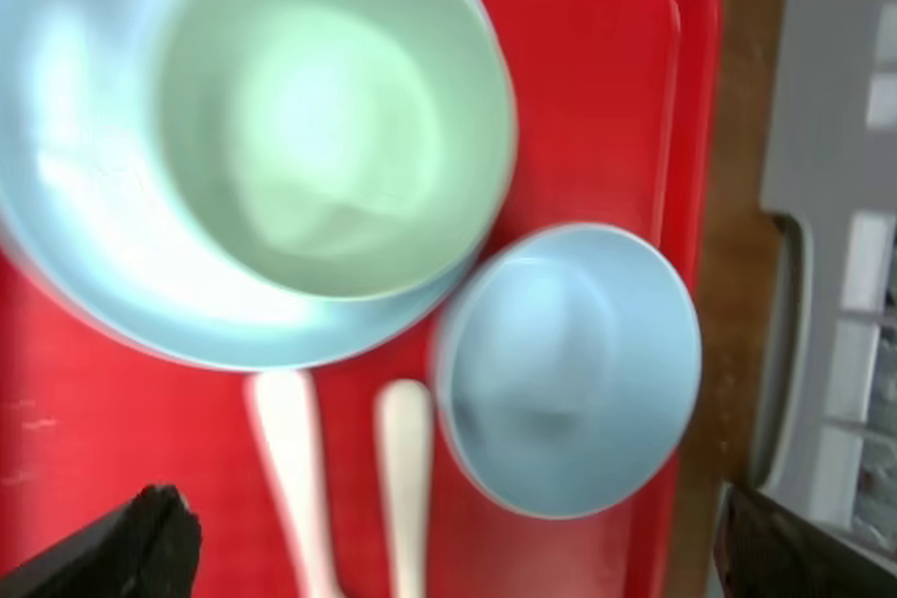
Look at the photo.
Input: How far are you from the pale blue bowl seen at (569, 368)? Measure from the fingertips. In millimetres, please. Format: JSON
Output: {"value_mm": 213}
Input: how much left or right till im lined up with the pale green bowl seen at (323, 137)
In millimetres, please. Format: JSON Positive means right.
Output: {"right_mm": -53}
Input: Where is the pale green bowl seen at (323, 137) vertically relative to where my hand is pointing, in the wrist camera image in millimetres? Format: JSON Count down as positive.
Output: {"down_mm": -18}
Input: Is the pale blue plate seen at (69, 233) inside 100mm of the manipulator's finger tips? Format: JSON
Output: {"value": false}
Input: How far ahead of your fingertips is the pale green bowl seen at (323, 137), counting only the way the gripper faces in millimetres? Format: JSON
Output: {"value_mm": 181}
